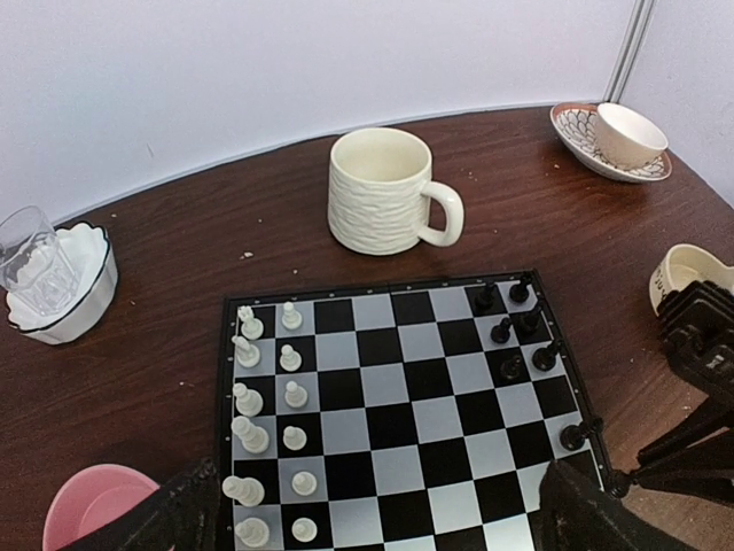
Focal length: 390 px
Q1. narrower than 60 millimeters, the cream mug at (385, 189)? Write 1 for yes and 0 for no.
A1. 0

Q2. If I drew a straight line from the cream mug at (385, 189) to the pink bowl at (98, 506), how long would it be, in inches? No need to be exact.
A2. Roughly 13 inches.

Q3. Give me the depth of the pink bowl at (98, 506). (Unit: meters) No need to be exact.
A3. Maybe 0.20 meters.

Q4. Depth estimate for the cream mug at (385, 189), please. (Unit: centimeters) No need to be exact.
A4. Somewhere near 31 centimeters.

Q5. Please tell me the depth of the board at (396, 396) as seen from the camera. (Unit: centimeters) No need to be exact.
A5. Estimated at 27 centimeters.

